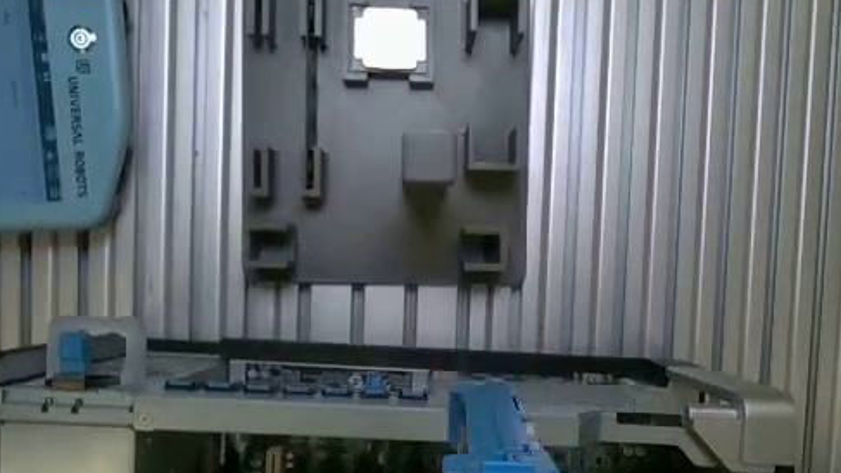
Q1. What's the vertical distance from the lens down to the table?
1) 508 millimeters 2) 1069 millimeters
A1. 1)

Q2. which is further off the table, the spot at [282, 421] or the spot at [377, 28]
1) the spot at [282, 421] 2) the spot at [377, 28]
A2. 1)

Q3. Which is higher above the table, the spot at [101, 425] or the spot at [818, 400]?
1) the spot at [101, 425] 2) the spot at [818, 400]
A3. 1)

